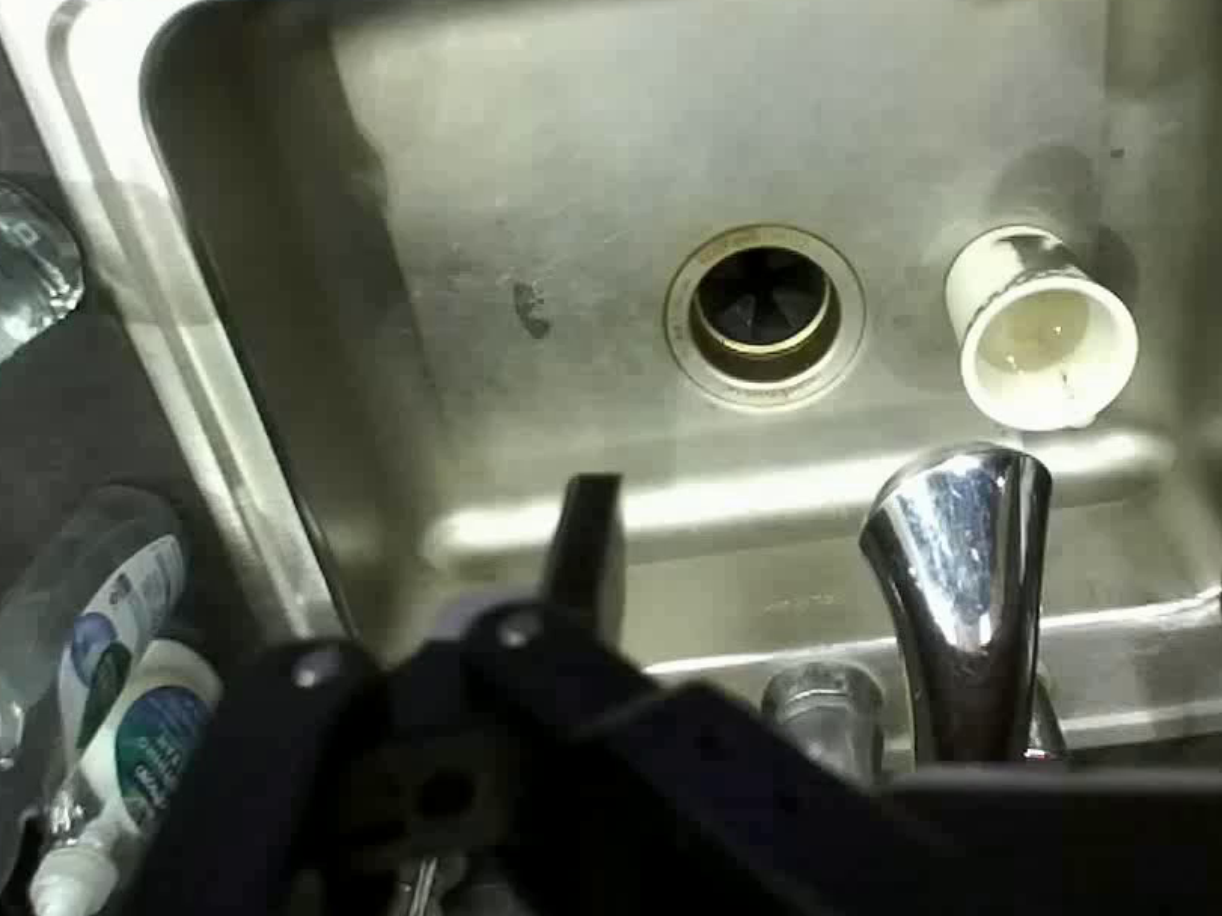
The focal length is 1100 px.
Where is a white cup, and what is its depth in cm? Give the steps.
Pixel: (1043, 326)
Endpoints: (954, 260), (1105, 407)
Size in pixels = sqrt((1105 - 954)^2 + (407 - 260)^2) = 211 px
Physical size: about 11.4 cm
Distance from the camera = focal length * physical size / size in pixels = 1100 * 11.4 / 211 = 59.4 cm
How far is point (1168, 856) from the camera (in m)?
0.086
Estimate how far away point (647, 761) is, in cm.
8.7
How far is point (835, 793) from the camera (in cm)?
8.5
